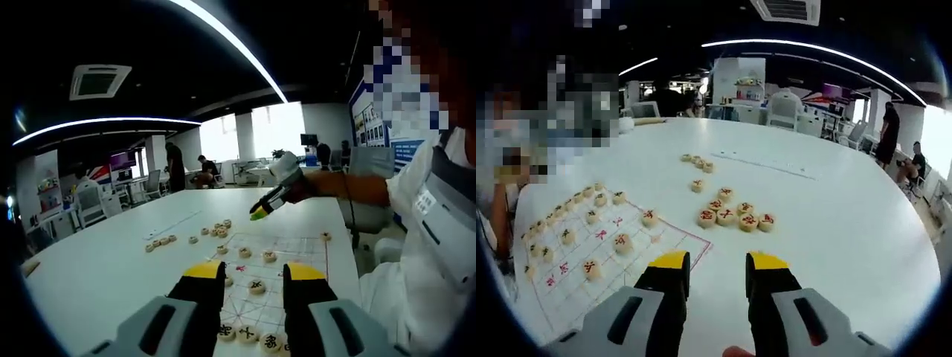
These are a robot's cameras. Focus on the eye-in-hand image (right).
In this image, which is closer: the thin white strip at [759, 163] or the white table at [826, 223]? The white table sits closer.
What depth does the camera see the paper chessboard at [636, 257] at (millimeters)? It's 157 mm away.
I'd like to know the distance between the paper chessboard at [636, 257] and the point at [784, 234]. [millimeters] Roughly 198 mm.
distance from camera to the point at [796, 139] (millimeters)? About 660 mm from the camera.
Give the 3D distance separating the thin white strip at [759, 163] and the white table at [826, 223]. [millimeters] About 231 mm.
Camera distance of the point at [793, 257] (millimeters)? Close to 161 mm.
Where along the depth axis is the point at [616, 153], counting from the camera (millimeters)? Around 469 mm.
